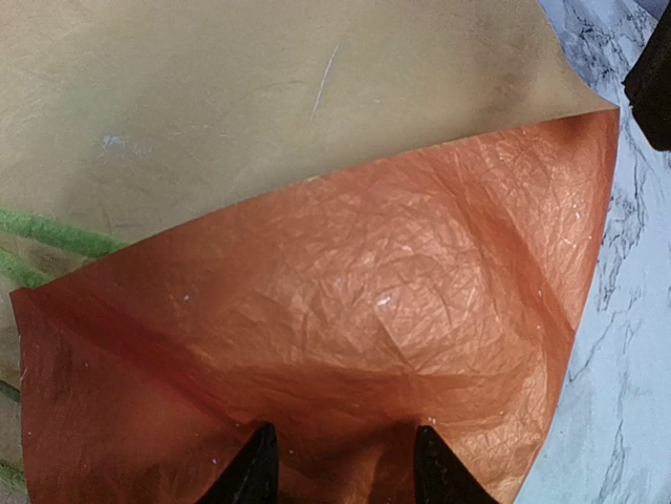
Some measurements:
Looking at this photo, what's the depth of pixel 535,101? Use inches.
About 5.4 in.
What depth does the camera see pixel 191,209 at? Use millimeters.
The camera is 108 mm from pixel 191,209.
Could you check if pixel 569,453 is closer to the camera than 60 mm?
No.
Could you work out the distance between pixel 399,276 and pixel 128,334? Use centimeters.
Roughly 8.7 cm in a straight line.
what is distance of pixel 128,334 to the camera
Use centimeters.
That's 9.4 cm.
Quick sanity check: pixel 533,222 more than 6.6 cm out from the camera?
Yes.
